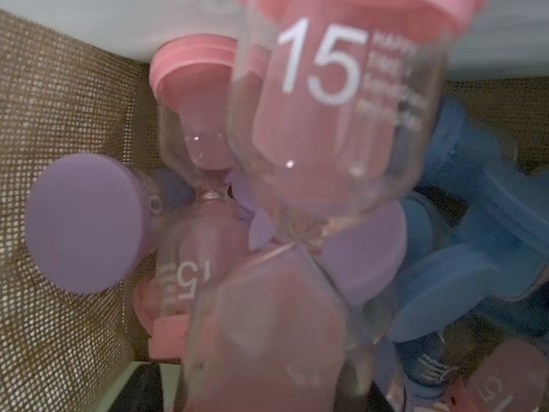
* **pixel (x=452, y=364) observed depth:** 17 cm
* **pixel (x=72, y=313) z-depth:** 15 cm
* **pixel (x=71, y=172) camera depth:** 11 cm
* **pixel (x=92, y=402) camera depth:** 16 cm
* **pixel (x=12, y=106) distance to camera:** 11 cm
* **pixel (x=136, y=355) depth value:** 20 cm
